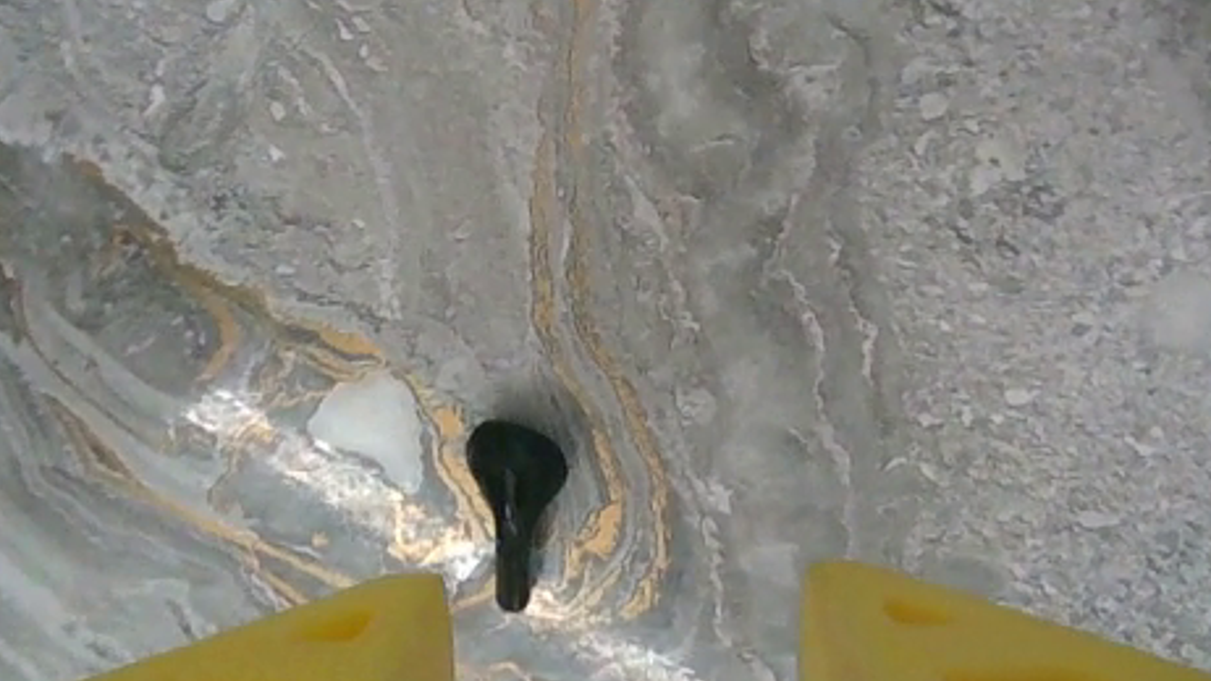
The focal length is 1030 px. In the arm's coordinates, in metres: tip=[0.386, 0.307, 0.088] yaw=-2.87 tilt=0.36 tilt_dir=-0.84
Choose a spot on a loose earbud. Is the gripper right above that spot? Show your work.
Loose earbud: pixel (517, 488)
Spot straight below the gripper: (694, 400)
Gap right in the image ~ -0.026 m
Gap up in the image ~ -0.012 m
Image right, in the arm's axes = (cos(yaw), sin(yaw)) = (cos(-2.87), sin(-2.87)) = (-0.963, -0.268)
Image up, in the arm's axes = (-sin(yaw), cos(yaw)) = (0.268, -0.963)
Move = gap right * image right + gap up * image up = -0.026 * (-0.963, -0.268) + (-0.012) * (0.268, -0.963) = (0.022, 0.019) m
Target = tip + move = (0.386, 0.307) + (0.022, 0.019) = (0.408, 0.326) m
Length of the move = sqrt(0.022**2 + 0.019**2) = 0.029 m
Lined up (within 0.02 m)? 0.029 >= 0.02, so no
